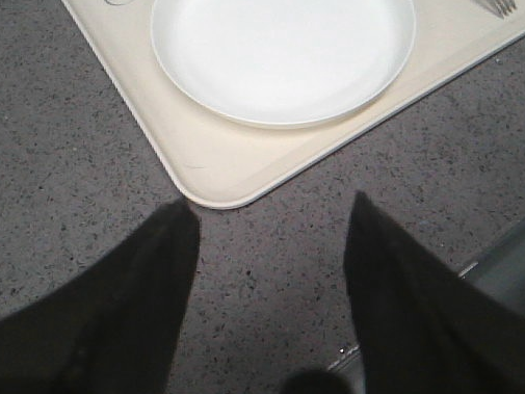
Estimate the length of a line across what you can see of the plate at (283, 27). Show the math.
True span ~ 18.2 cm
Edge pixels: (151, 28), (415, 28)
Span in the image = 415 - 151 = 264 px
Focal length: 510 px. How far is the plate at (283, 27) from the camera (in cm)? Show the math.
Distance from the camera = focal length * true span / span in the image = 510 * 18.2 / 264 = 35.2 cm
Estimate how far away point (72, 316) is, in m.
0.073
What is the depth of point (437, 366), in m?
0.075
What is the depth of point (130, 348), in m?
0.085
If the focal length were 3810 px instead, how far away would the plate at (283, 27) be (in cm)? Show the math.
Distance from the camera = focal length * true span / span in the image = 3810 * 18.2 / 264 = 262.7 cm
